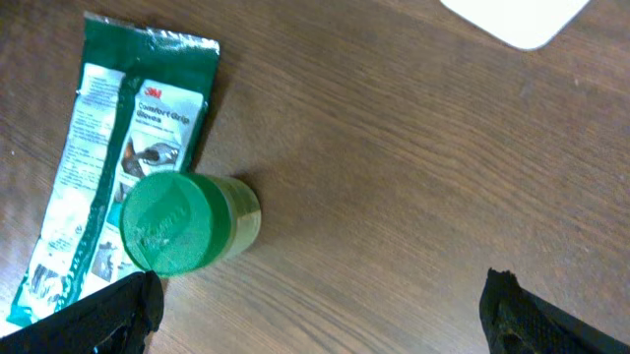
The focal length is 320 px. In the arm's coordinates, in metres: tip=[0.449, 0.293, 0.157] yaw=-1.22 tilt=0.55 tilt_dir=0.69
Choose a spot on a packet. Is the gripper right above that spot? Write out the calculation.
Packet: pixel (148, 67)
Where the gripper would land: (354, 238)
Offset right in the picture ≈ -0.184 m
Offset up in the picture ≈ 0.149 m
Picture right, in the arm's axes = (cos(yaw), sin(yaw)) = (cos(-1.22), sin(-1.22)) = (0.344, -0.939)
Picture up, in the arm's axes = (-sin(yaw), cos(yaw)) = (0.939, 0.344)
Move = offset right × picture right + offset up × picture up = -0.184 × (0.344, -0.939) + 0.149 × (0.939, 0.344) = (0.077, 0.224) m
Target = tip + move = (0.449, 0.293) + (0.077, 0.224) = (0.526, 0.517) m
Length of the move = √(0.077² + 0.224²) = 0.237 m
Lined up (within 0.02 m)? 0.237 ≥ 0.02, so no
